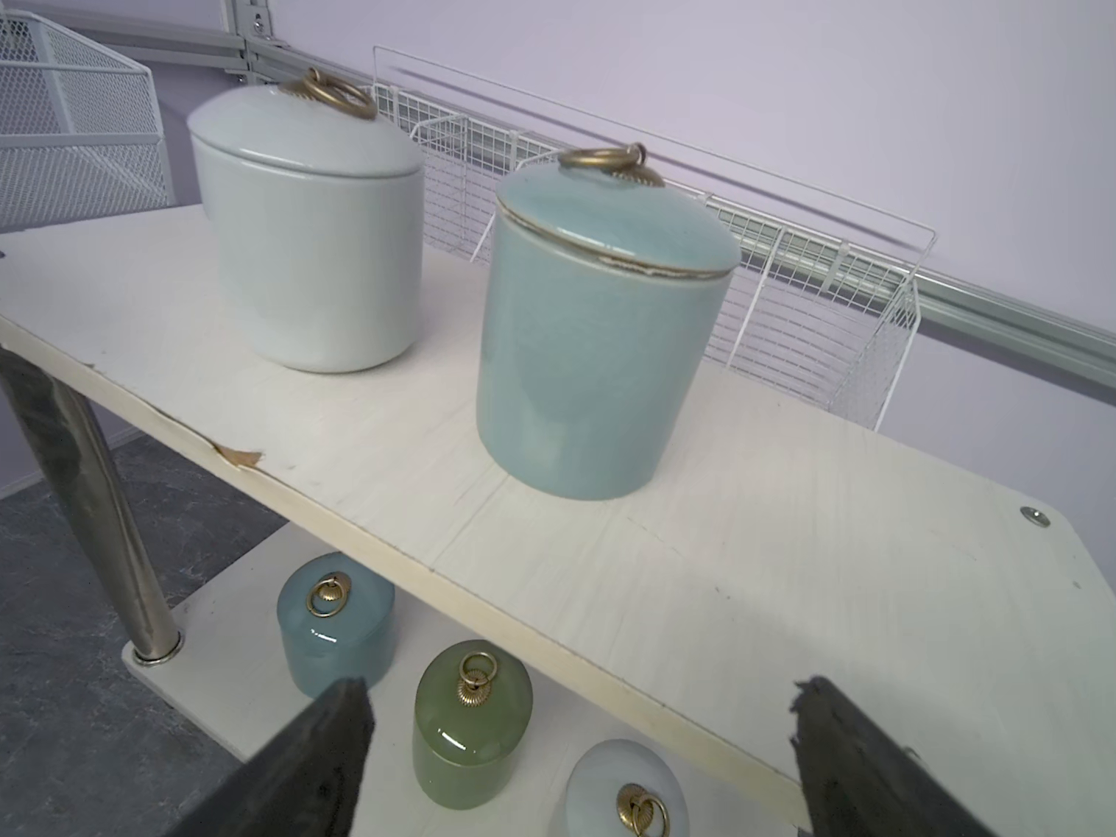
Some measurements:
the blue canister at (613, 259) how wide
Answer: Looks like 7.3 cm.
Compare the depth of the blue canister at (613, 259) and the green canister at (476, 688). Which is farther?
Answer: That's the green canister.
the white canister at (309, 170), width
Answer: My estimate is 7.1 cm.
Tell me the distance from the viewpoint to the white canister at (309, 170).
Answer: Looks like 15.6 cm.
